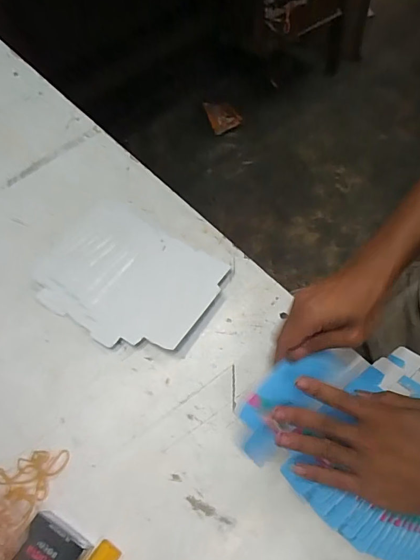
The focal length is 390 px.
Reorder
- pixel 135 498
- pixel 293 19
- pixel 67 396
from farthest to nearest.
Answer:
pixel 293 19 > pixel 67 396 > pixel 135 498

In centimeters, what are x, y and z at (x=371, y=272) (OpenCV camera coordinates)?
(16.0, -0.5, 35.4)

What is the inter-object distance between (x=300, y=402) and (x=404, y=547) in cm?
15.3

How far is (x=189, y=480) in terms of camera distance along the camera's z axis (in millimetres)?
388

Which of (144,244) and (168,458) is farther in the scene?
(144,244)

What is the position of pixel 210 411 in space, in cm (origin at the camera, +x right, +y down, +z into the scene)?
(0.7, 14.9, 42.0)

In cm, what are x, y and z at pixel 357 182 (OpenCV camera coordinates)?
(54.1, -33.2, 133.5)

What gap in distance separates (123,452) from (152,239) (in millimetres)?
267

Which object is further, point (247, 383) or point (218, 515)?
point (247, 383)

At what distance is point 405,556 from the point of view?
287 mm

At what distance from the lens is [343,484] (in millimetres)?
311

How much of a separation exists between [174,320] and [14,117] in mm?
455

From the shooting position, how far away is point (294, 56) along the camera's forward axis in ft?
4.756

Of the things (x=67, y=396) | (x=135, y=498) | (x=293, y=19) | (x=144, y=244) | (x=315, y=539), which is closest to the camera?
(x=315, y=539)

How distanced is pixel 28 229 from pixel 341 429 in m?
0.482

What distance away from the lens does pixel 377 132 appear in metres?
1.449

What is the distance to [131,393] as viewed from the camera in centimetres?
44.8

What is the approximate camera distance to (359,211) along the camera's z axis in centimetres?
136.5

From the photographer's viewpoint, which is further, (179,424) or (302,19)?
(302,19)

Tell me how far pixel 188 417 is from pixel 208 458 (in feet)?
0.161

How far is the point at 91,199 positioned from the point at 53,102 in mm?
224

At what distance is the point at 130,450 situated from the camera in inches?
16.30

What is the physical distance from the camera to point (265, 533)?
1.143 ft
